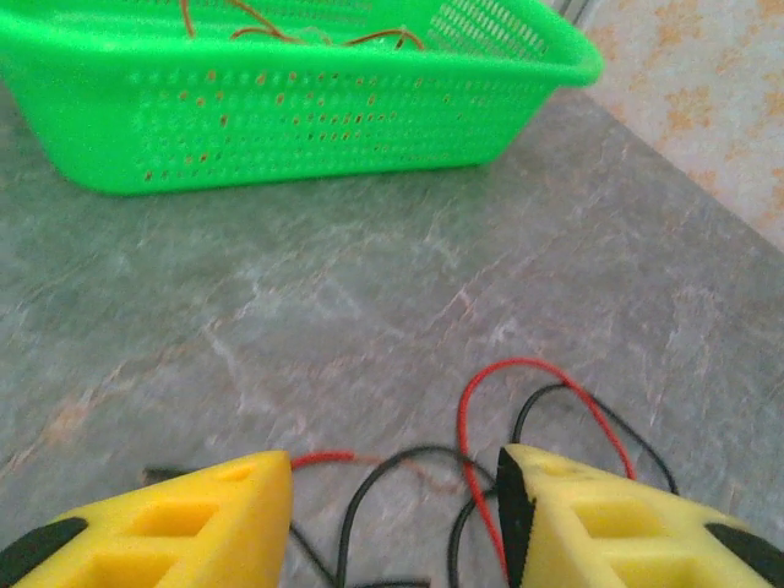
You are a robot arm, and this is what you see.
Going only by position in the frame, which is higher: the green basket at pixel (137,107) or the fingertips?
The green basket at pixel (137,107).

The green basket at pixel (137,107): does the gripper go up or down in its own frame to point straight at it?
Up.

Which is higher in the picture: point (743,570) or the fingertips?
The fingertips.

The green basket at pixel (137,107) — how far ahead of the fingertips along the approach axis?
14.0 centimeters.

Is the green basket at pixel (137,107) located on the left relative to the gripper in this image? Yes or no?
Yes.

